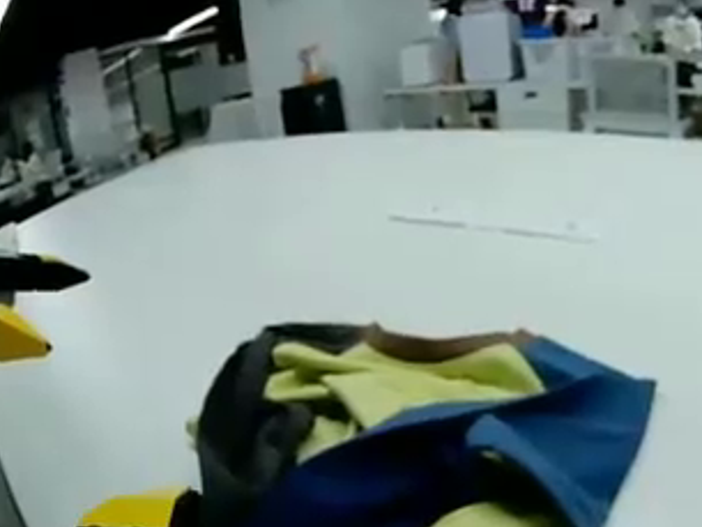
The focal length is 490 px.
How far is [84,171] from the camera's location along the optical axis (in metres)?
5.007

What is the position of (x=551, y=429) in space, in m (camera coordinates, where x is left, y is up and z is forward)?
(-0.108, -0.093, 0.243)

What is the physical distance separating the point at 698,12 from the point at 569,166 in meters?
5.849

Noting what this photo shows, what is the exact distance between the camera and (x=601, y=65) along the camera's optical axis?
2011 mm

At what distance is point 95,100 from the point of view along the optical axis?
500.1cm

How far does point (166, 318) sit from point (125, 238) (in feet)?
1.500

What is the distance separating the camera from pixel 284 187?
981 millimetres

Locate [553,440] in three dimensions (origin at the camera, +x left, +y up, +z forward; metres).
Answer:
(-0.106, -0.097, 0.234)

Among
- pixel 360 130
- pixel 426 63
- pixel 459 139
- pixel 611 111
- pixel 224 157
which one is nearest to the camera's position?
pixel 459 139

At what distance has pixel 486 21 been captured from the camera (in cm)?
233.0

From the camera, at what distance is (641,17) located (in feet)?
15.626

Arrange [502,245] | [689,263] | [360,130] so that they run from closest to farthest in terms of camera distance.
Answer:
[689,263], [502,245], [360,130]

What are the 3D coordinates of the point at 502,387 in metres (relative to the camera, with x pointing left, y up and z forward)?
(-0.103, -0.087, 0.317)

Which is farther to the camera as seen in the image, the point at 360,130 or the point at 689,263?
the point at 360,130

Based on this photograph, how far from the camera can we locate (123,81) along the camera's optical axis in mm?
5172

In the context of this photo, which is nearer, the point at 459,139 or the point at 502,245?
the point at 502,245

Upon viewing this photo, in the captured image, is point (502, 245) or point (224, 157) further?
point (224, 157)

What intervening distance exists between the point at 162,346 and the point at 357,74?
110.29 inches

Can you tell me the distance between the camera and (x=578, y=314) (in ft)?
1.252

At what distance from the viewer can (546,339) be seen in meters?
0.353

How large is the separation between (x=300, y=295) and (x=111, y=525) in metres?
0.439

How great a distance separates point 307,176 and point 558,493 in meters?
0.930

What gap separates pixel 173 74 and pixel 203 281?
5.760 metres
